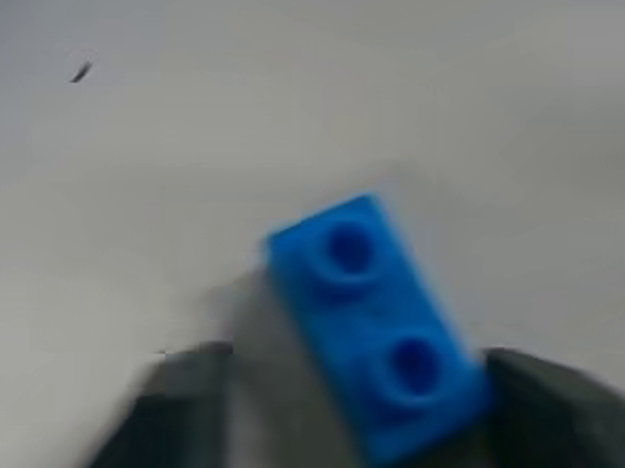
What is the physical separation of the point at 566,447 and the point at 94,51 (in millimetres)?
90

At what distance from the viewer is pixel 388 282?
0.334ft

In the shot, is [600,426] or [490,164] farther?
[490,164]

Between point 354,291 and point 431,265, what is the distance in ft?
0.054

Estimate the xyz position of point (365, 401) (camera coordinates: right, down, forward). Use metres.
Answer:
(0.006, 0.019, 0.095)

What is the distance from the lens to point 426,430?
0.313 ft

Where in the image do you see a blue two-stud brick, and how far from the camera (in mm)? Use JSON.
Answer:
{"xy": [378, 329], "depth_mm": 99}

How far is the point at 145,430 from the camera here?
0.086 m

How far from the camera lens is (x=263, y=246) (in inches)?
4.55

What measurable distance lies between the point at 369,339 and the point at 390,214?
0.024 metres

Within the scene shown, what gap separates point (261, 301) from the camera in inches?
4.41

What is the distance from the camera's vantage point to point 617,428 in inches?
3.39

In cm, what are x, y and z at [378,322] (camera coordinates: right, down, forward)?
(0.8, 1.1, 9.9)

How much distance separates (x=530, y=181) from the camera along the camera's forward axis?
0.118 m

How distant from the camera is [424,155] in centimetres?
12.1
